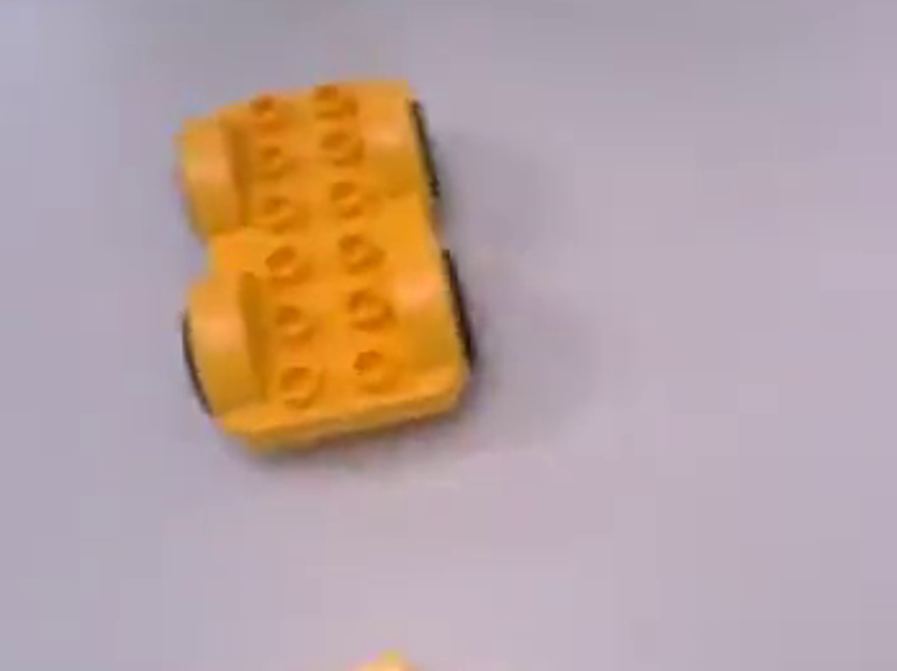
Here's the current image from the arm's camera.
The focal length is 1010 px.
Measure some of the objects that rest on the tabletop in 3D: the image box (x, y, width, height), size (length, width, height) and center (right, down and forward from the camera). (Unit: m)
- yellow toy brick: [177, 82, 293, 365], [0.092, 0.058, 0.032], [-0.029, -0.018, 0.243] m

